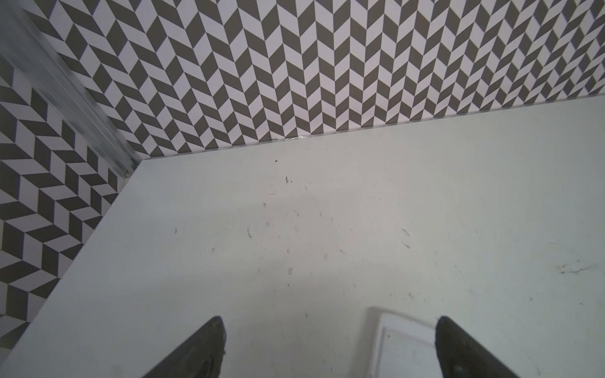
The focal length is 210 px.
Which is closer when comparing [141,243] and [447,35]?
[141,243]

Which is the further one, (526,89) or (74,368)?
(526,89)

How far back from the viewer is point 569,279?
0.639 ft

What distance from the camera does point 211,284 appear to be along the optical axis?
8.33 inches

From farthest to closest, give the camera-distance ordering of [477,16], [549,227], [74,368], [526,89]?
1. [526,89]
2. [477,16]
3. [549,227]
4. [74,368]

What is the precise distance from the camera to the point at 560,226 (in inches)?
9.16

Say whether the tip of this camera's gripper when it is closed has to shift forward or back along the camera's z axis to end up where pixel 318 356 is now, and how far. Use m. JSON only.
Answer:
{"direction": "forward", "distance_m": 0.073}

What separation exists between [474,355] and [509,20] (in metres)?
0.508

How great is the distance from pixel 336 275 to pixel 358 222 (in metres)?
0.067

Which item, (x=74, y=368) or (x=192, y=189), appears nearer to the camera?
(x=74, y=368)

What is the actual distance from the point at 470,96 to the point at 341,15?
0.973 feet

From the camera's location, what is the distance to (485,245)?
0.731ft

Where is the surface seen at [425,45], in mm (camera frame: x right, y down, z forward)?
(171, -251, 356)

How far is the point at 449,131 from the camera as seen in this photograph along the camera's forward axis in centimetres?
37.5

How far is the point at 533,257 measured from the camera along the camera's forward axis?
0.211 meters

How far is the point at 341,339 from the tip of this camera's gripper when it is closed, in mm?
97

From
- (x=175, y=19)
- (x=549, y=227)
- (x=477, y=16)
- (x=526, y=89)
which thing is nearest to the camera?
(x=549, y=227)

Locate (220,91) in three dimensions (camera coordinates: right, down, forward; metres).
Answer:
(-0.171, -0.176, 0.352)

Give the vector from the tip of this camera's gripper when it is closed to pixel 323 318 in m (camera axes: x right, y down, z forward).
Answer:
(0.001, 0.042, 0.091)

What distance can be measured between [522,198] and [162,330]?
411mm

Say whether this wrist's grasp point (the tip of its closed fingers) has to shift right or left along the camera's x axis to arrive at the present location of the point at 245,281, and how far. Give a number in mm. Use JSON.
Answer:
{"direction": "left", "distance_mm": 77}

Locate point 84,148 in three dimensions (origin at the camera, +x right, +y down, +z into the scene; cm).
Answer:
(-38.6, -8.5, 34.4)

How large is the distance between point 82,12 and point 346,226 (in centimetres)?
42.2

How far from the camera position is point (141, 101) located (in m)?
0.348

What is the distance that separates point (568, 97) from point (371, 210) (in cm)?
54.9

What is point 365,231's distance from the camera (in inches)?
9.55

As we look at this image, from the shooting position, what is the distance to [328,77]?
0.363 meters
